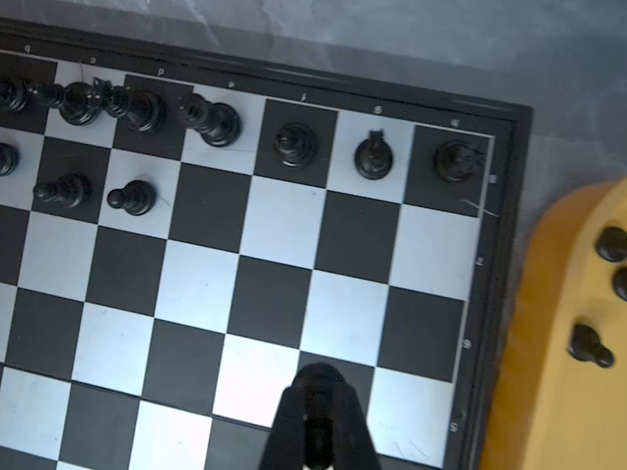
distance from the spot at pixel (416, 76) to the black pawn @ (317, 442) is roughly 17.0 centimetres
Measured from the camera, the black pawn @ (317, 442) is 8.7 centimetres away.
The spot at pixel (176, 199) sits 19.8 centimetres from the camera.
The segment joining the spot at pixel (386, 331) and the spot at pixel (199, 289) has a length of 8.9 centimetres.
